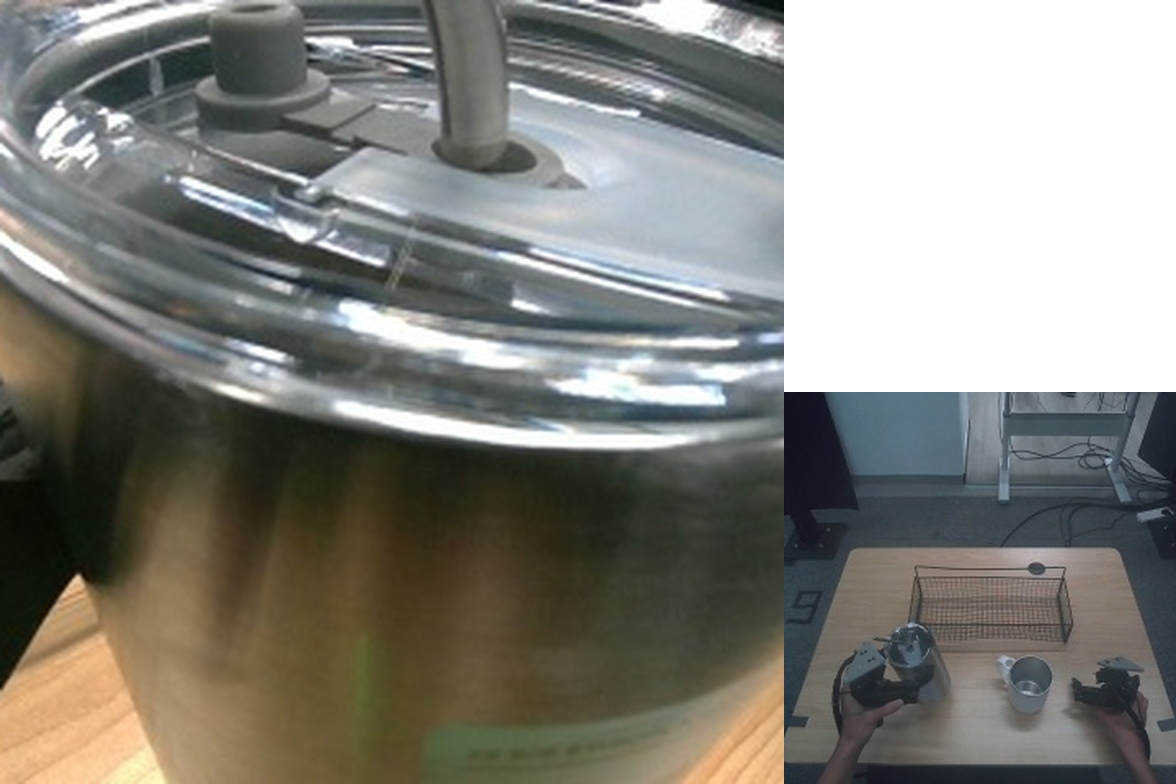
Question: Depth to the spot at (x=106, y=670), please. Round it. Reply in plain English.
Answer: It's 9 in away.

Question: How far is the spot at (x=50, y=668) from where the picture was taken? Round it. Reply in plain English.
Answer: About 9 in from the camera.

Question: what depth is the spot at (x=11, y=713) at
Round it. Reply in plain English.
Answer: The camera is 8 in from the spot at (x=11, y=713).

